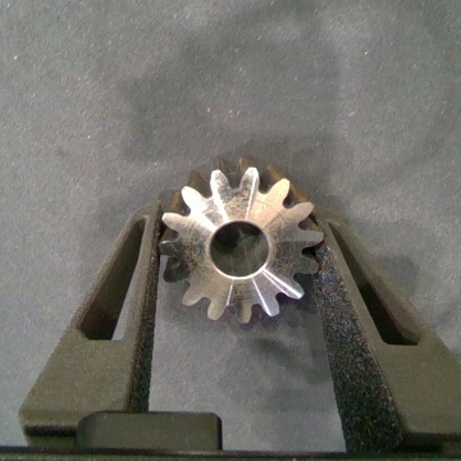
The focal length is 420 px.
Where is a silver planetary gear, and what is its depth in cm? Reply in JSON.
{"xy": [237, 247], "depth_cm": 11.5}
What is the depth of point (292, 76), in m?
0.116
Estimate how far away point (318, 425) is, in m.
0.151
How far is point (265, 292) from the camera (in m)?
0.111
